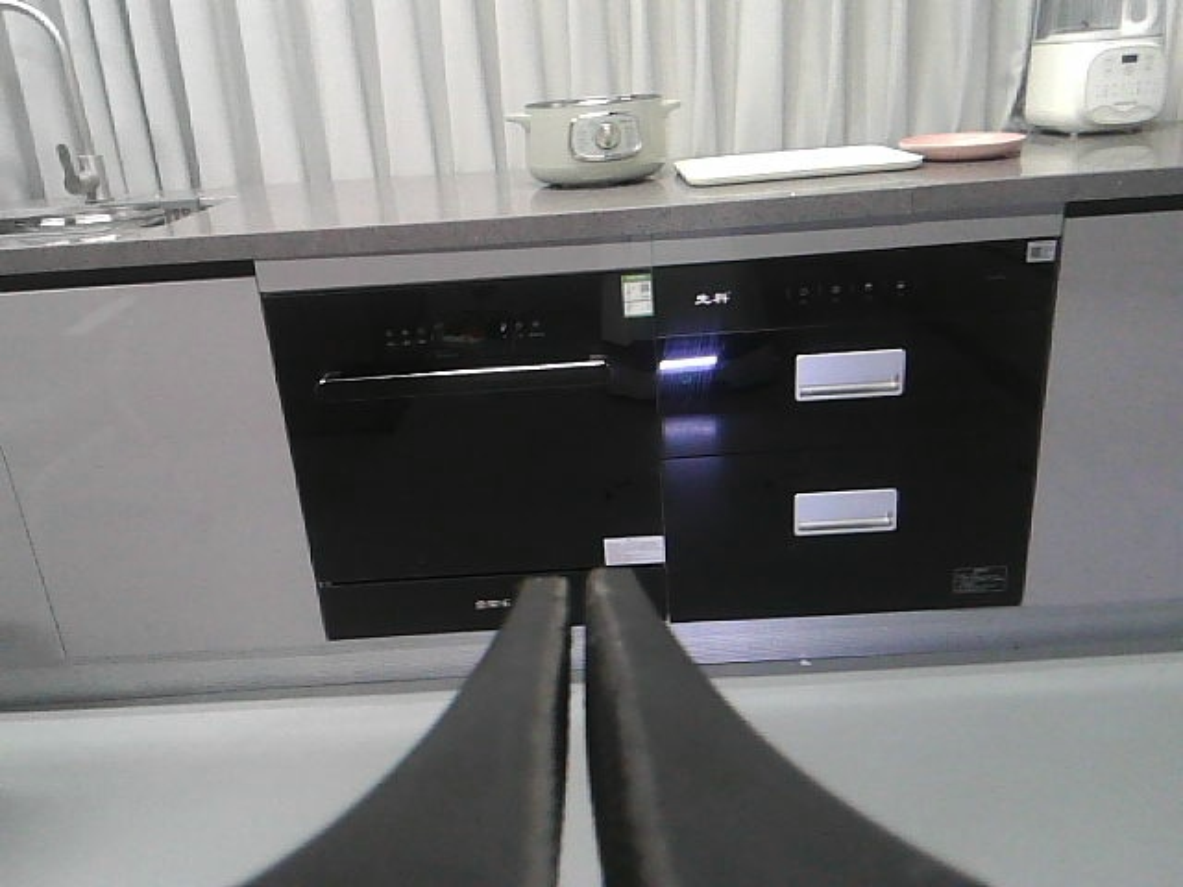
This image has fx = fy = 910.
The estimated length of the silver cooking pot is 9.0 in.
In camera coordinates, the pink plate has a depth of 58.1 in.
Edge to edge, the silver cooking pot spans 5.2 in.
